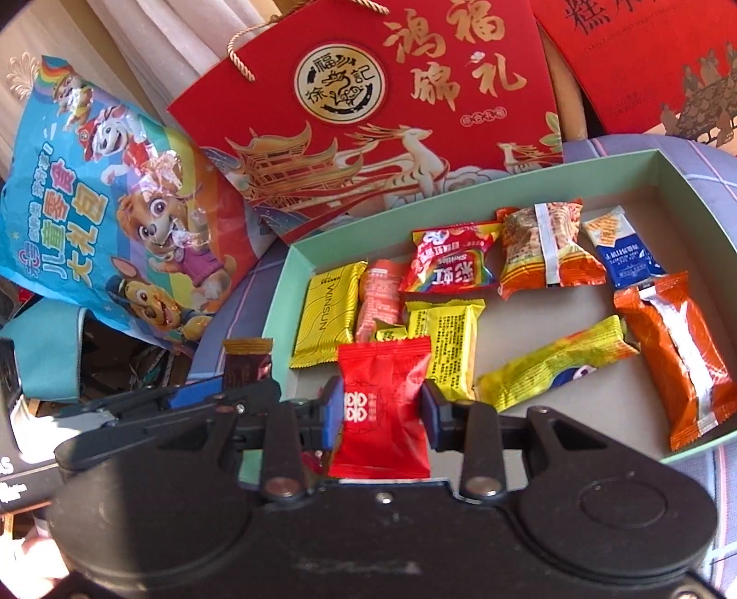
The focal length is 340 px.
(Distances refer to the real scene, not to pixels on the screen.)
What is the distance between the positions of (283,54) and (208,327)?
1.221 ft

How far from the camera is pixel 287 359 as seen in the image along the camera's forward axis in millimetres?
304

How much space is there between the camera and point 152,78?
0.299 m

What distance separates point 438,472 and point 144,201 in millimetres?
437

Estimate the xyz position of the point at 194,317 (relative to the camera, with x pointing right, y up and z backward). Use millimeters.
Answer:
(-273, -20, -447)

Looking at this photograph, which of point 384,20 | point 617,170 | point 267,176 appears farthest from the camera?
point 267,176

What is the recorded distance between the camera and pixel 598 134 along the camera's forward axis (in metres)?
0.332

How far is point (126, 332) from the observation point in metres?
0.473

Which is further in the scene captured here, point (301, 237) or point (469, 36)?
point (301, 237)

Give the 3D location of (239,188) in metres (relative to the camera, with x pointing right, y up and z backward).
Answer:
(-0.151, 0.122, -0.327)

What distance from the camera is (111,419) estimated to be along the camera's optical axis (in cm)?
13.6

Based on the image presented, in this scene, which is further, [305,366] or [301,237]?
[301,237]

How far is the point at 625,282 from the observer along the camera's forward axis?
0.672 feet

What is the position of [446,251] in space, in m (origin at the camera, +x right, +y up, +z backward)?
(0.056, 0.046, -0.291)

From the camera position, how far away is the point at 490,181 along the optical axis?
289 millimetres

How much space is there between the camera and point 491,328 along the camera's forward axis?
25.3 centimetres

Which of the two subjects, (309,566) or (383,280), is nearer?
(309,566)

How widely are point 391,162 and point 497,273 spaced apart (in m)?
0.133

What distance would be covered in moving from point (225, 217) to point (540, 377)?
395 millimetres

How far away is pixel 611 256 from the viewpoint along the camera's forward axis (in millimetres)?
220

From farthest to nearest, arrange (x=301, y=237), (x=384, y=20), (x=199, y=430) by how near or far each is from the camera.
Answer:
(x=301, y=237)
(x=384, y=20)
(x=199, y=430)

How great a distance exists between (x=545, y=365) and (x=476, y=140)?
186mm

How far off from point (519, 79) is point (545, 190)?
0.100 metres
